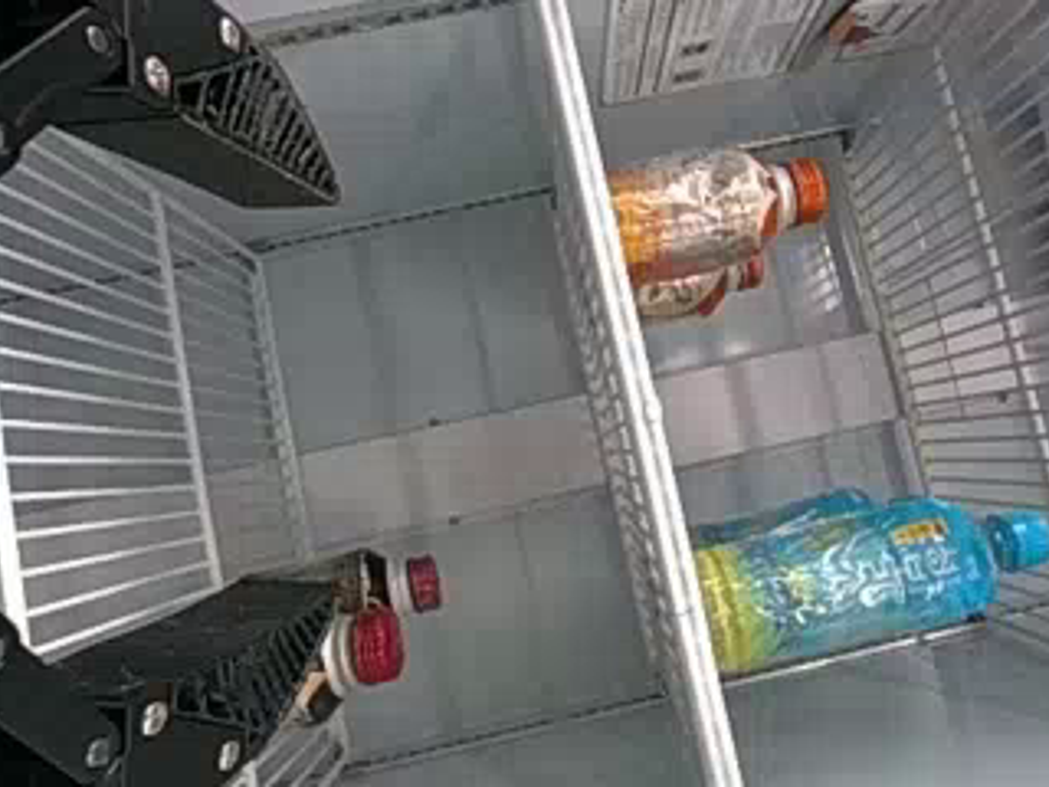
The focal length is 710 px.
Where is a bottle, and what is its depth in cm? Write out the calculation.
Pixel: (814, 591)
Opposite edges: (865, 512), (893, 633)
Size in the image = sqrt((893 - 865)**2 + (633 - 512)**2) = 124 px
Physical size ~ 6.3 cm
Distance from the camera = focal length * physical size / size in the image = 710 * 6.3 / 124 = 36.1 cm
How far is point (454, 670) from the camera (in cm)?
63.3
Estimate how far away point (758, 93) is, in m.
0.56
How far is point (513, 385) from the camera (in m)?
0.67
